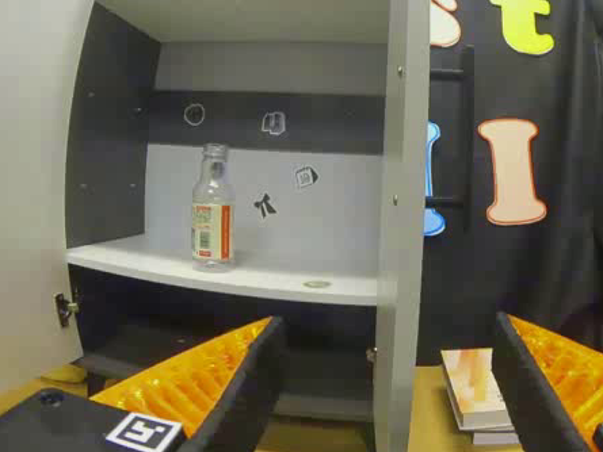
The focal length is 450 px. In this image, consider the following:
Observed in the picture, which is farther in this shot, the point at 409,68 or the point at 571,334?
the point at 571,334

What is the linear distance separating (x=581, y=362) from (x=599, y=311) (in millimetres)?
1146

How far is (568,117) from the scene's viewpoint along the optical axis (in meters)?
0.98

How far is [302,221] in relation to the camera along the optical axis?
77.7cm

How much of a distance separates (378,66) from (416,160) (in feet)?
1.82

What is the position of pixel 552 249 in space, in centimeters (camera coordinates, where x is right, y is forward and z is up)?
(64.3, 99.0, -9.8)

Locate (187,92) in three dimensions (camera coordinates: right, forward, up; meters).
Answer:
(-0.228, 0.773, 0.277)

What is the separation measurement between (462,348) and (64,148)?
985 millimetres

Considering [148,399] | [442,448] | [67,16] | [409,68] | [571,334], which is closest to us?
[148,399]

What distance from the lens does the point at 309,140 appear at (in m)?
0.76

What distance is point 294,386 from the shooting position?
2.256 feet

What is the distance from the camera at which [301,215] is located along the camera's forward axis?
77.6 cm

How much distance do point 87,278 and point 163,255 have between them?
0.15m

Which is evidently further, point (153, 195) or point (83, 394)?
point (153, 195)

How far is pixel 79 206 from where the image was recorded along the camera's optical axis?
626mm

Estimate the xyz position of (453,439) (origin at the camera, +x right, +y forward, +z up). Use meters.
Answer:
(0.235, 0.650, -0.447)

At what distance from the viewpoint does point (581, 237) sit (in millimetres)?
985

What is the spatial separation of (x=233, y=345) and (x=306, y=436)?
26.23 inches

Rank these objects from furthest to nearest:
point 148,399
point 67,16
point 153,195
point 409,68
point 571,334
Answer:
point 571,334
point 153,195
point 67,16
point 409,68
point 148,399

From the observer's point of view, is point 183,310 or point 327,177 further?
point 183,310

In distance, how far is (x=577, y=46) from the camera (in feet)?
3.17

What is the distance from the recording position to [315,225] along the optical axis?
77.6 centimetres

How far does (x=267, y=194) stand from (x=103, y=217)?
302 mm
